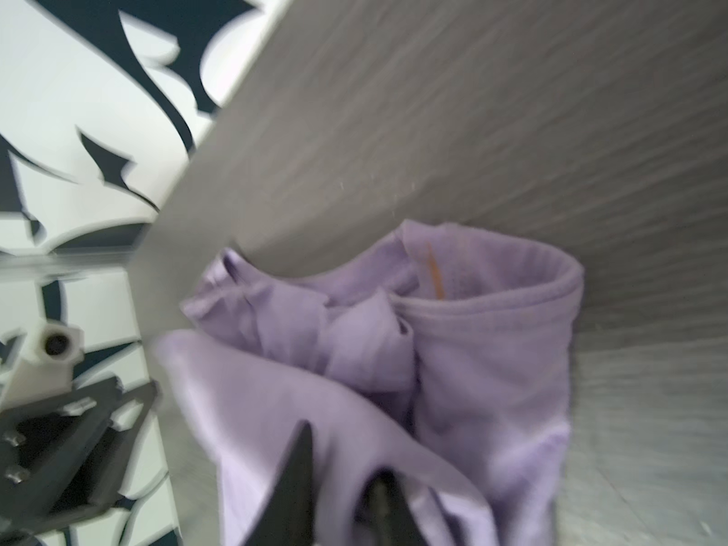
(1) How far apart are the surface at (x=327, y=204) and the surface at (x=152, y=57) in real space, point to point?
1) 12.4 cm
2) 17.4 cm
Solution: 2) 17.4 cm
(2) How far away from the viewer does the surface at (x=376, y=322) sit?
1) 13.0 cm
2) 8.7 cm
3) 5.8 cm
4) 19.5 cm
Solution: 1) 13.0 cm
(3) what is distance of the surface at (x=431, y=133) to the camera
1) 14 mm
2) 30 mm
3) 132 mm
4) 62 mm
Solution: 3) 132 mm
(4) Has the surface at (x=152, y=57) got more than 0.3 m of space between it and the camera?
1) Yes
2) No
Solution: 2) No
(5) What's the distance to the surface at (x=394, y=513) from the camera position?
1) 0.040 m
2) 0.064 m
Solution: 2) 0.064 m
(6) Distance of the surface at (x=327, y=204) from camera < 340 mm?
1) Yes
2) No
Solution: 1) Yes
